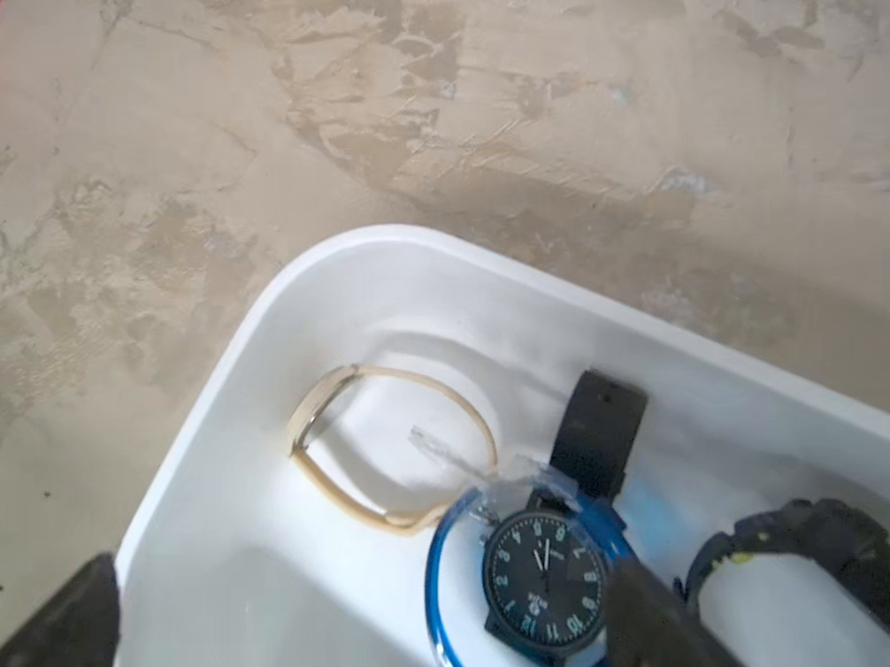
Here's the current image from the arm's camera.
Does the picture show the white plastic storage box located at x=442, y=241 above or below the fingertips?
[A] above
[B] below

[A] above

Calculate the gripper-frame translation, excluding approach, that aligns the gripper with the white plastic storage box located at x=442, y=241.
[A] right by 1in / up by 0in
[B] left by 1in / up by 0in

[A] right by 1in / up by 0in

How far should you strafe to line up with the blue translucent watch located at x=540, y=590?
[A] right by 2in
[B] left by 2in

[A] right by 2in

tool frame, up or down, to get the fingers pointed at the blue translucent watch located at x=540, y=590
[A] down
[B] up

[A] down

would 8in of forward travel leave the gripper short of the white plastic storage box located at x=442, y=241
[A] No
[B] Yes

[A] No

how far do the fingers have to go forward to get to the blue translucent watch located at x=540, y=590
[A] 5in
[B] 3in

[B] 3in

